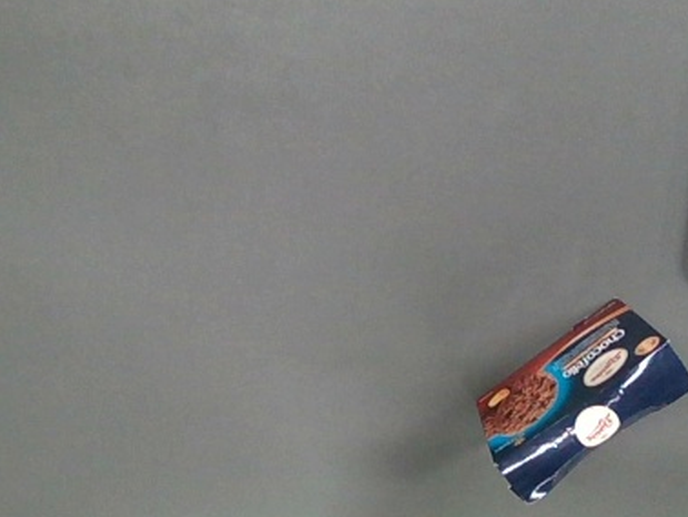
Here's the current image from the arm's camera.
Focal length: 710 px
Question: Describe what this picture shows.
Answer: A small dark blue and brown food package with a picture of a chocolate-coloured food on it lies at the lower right of a plain grey surface.

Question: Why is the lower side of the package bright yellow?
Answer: The lower side of the package is dark blue, not yellow.

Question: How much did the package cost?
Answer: I can't tell the price of the package from the photo.

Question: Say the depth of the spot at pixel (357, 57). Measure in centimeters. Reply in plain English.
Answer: Looks like 55.2 cm.

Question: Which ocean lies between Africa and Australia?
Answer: The Indian Ocean

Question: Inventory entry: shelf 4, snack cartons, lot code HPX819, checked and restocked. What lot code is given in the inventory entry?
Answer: The lot code is HPX819.

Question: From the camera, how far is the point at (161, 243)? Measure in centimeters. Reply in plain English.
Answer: It's 60.1 cm away.

